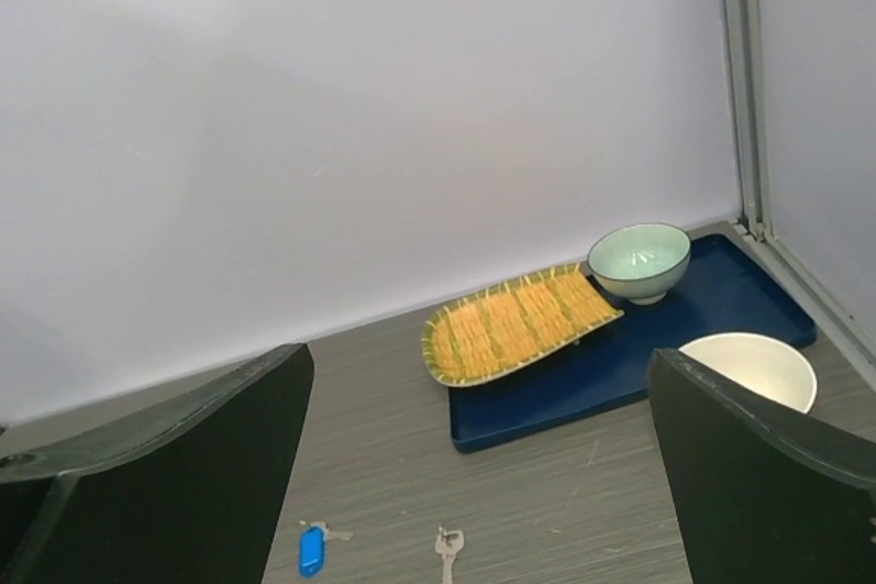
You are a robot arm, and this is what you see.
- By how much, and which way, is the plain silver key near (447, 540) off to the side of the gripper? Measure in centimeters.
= left by 2.9
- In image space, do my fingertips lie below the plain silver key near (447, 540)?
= no
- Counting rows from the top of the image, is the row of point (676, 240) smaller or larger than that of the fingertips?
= smaller
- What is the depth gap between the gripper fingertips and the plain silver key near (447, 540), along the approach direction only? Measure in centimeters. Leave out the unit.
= 7.4
